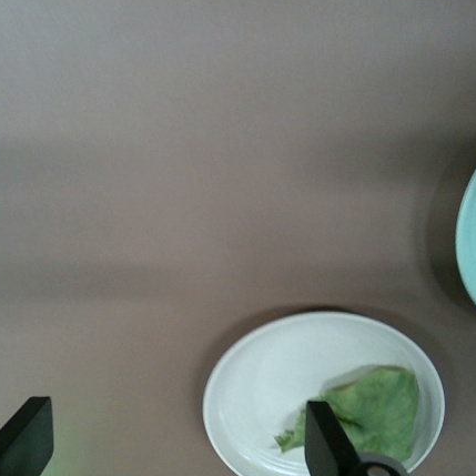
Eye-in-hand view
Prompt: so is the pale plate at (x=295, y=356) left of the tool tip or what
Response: no

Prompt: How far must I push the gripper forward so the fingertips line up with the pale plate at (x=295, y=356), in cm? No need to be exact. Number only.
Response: 20

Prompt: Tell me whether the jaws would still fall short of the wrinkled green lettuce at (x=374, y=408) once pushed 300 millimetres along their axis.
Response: no

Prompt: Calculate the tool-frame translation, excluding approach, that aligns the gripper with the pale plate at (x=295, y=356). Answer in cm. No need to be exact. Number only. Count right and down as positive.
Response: [+9, +4]

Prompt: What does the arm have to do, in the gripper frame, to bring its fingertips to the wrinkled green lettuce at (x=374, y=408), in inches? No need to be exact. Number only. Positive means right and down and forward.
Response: [+6, +3, +7]

